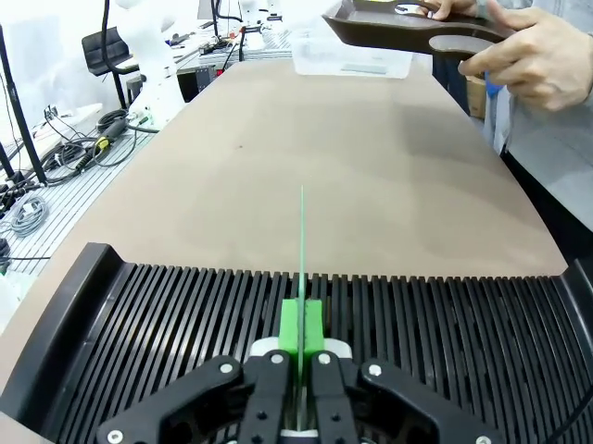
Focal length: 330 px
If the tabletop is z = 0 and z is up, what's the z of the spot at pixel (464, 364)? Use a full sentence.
Relative to the tabletop, the height of the spot at pixel (464, 364) is 2.2cm.
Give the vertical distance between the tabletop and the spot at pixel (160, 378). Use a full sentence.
Measured up from the tabletop, the spot at pixel (160, 378) is at 2.4cm.
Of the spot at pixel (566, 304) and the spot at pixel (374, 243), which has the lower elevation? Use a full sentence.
Of the spot at pixel (566, 304) and the spot at pixel (374, 243), the spot at pixel (374, 243) is lower.
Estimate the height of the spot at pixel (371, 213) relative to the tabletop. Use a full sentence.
The spot at pixel (371, 213) is 0.0cm above the tabletop.
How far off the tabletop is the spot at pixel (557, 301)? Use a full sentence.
Measured up from the tabletop, the spot at pixel (557, 301) is at 2.3cm.
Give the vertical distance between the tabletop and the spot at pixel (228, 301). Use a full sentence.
Measured up from the tabletop, the spot at pixel (228, 301) is at 2.4cm.
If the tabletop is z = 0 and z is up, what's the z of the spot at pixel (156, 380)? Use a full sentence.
The spot at pixel (156, 380) is 2.3cm above the tabletop.
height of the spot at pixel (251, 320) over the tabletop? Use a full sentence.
The spot at pixel (251, 320) is 2.3cm above the tabletop.
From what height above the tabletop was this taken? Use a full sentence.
The camera is 22.4cm above the tabletop.
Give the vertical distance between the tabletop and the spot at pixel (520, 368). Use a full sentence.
Relative to the tabletop, the height of the spot at pixel (520, 368) is 2.4cm.
